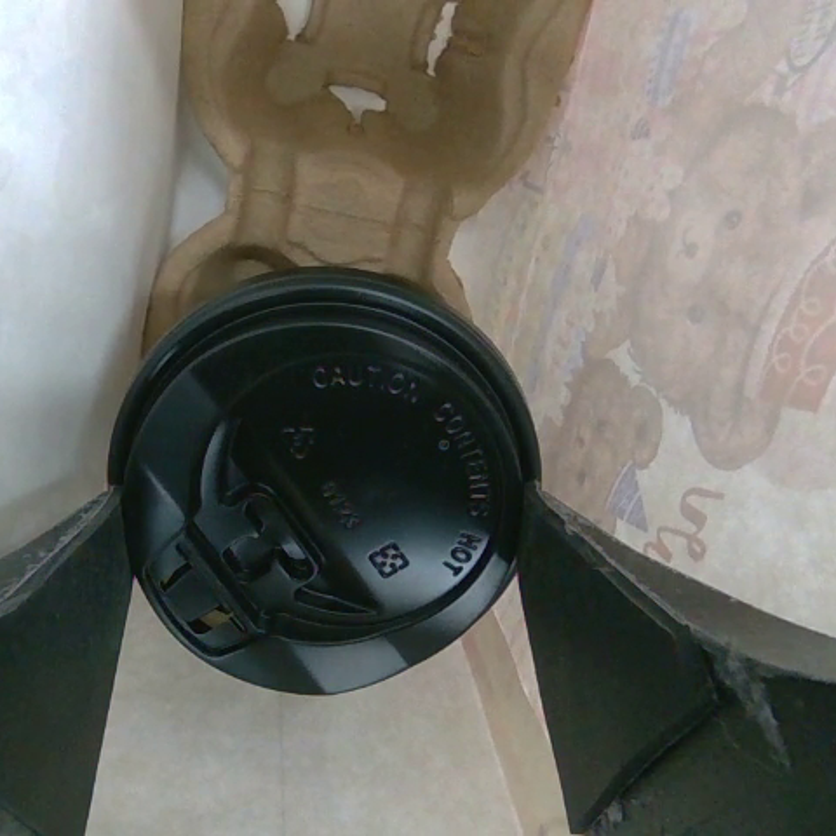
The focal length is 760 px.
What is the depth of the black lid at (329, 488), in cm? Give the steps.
True size ≈ 8.1 cm
Edges: (232, 293), (417, 662)
Size in the image = √((417 − 232)² + (662 − 293)²) = 413 px
Distance = focal length × true size ÷ size in the image = 760 × 8.1 ÷ 413 = 14.9 cm
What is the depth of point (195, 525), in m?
0.143
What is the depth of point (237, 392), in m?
0.136
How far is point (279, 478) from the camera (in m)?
0.141
